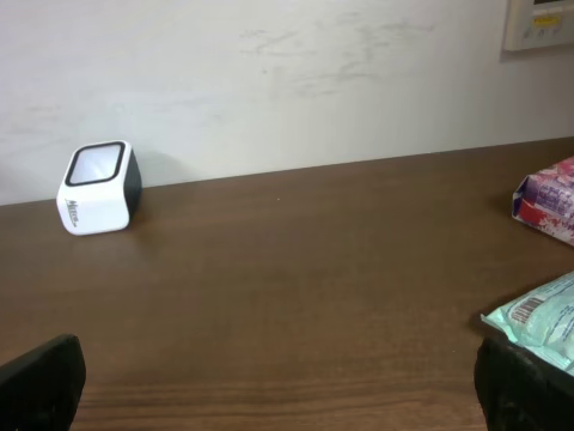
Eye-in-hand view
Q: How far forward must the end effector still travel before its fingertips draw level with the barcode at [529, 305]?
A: 15.3 centimeters.
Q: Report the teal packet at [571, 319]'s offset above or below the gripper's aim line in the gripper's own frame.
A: Down 9.5 centimeters.
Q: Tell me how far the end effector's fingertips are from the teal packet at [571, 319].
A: 25.1 centimeters.
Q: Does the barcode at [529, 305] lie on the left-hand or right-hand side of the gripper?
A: Right.
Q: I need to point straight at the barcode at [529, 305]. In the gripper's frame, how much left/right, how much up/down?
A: Right 18.1 centimeters, down 10.3 centimeters.
